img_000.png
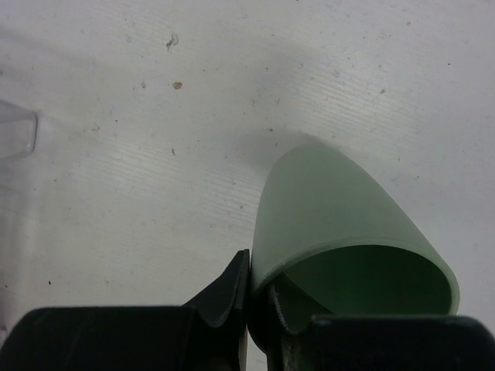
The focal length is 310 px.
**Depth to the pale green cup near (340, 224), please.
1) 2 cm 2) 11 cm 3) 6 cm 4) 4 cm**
2

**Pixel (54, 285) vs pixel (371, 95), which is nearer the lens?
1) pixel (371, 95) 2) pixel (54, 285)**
1

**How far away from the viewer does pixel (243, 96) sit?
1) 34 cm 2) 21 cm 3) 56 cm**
2

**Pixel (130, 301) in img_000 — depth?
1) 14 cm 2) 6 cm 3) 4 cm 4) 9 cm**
3

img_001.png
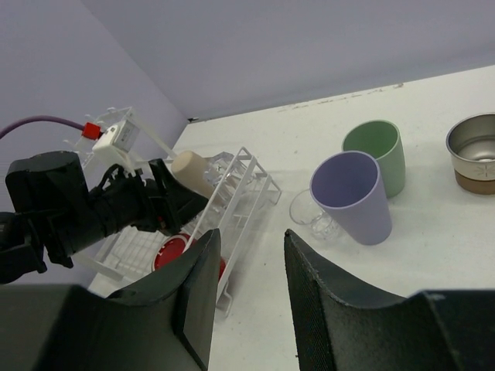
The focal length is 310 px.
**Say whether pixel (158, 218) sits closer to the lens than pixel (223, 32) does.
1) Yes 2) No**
1

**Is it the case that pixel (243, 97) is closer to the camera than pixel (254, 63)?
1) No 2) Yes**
1

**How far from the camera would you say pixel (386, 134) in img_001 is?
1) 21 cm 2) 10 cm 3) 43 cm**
3

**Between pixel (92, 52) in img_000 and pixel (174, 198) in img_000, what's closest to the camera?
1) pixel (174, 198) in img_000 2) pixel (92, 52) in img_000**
2

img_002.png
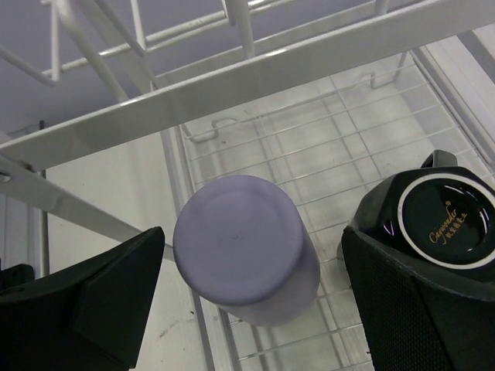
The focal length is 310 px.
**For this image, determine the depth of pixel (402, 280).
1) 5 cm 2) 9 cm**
2

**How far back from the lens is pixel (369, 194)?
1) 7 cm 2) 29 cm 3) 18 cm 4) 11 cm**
3

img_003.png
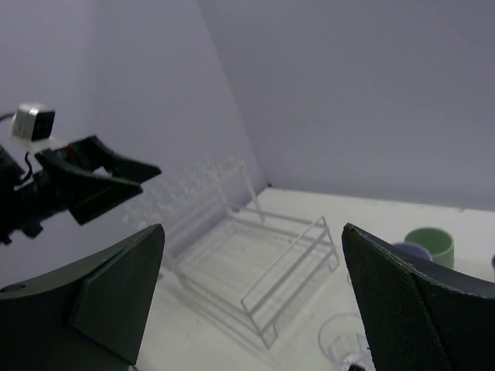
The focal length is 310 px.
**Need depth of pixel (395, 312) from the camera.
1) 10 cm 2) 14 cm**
1

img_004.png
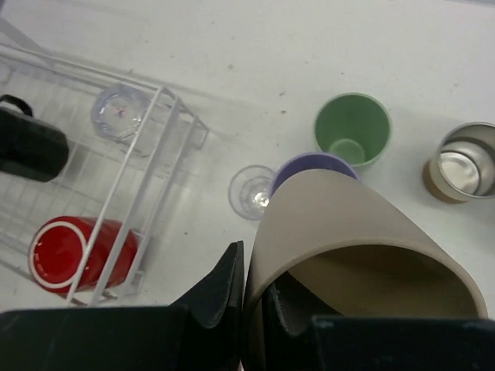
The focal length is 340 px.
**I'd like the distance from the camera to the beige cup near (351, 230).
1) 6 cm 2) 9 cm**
2

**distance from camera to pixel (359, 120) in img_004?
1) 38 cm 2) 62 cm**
1

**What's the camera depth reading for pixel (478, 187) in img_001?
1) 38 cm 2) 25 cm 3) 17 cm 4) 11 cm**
1

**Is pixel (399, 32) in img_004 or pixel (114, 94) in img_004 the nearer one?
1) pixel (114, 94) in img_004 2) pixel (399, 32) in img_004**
1

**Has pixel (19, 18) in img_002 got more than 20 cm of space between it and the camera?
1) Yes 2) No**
1

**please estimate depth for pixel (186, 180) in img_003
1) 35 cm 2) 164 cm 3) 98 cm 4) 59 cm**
3

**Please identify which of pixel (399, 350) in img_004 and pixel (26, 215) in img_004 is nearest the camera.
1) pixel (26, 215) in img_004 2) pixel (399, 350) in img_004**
2

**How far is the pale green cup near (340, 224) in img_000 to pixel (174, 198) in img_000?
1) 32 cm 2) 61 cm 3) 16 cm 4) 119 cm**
3

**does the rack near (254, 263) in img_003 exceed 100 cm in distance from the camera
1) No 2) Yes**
1

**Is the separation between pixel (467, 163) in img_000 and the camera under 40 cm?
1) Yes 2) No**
1

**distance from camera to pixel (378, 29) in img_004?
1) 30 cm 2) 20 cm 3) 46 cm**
3

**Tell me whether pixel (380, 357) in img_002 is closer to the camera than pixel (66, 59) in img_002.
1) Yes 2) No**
1

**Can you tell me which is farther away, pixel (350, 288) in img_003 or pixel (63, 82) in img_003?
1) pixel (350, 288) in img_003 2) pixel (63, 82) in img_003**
2

